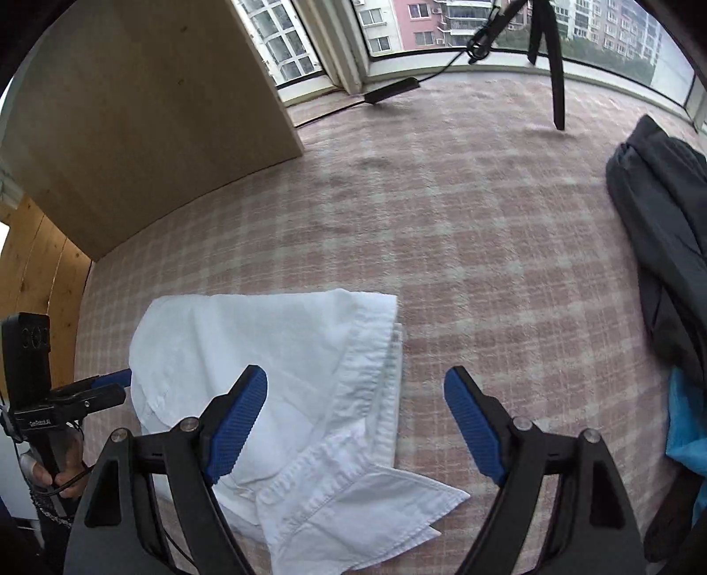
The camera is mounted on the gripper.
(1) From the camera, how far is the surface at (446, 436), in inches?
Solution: 5.8 in
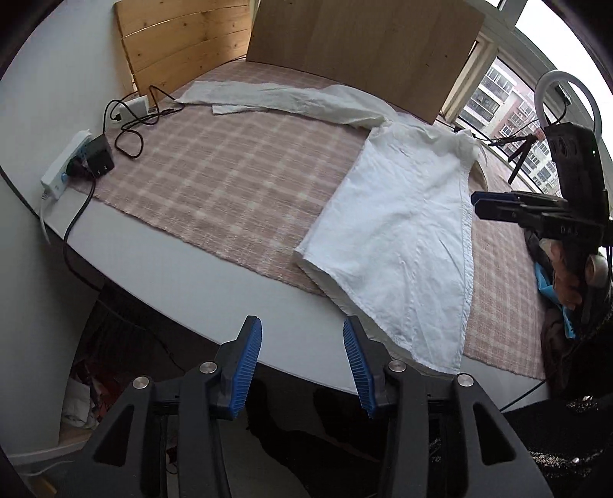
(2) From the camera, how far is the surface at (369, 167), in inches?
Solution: 12.9 in
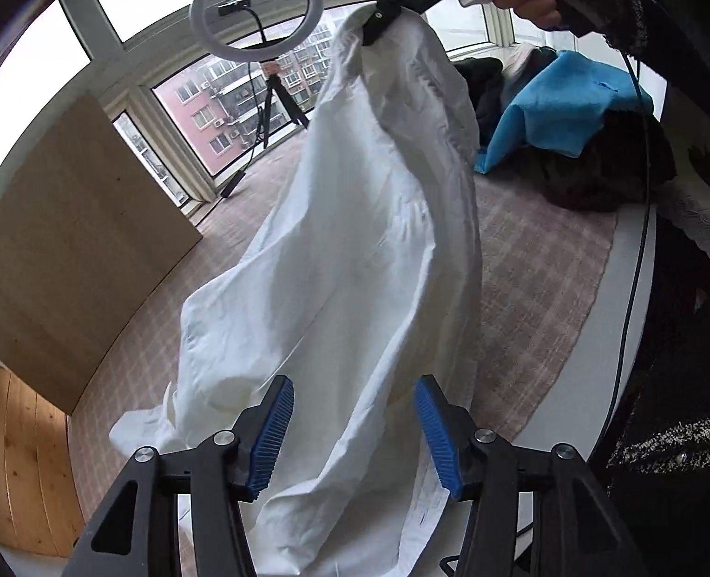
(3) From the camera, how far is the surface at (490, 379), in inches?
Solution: 7.5 in
